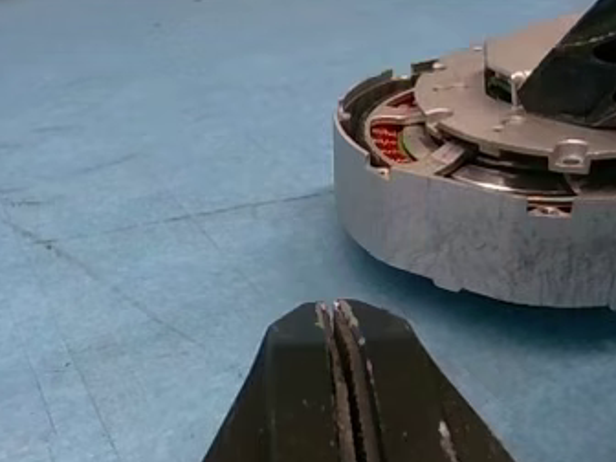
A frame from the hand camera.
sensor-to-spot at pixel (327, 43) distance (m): 0.317
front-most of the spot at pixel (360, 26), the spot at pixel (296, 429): spot at pixel (296, 429)
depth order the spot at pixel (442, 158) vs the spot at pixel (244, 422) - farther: spot at pixel (442, 158)
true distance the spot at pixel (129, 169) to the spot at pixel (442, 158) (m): 0.105
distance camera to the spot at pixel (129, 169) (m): 0.220
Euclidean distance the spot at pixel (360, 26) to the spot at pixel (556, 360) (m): 0.221
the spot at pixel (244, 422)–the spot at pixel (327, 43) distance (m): 0.263
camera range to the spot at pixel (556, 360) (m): 0.151
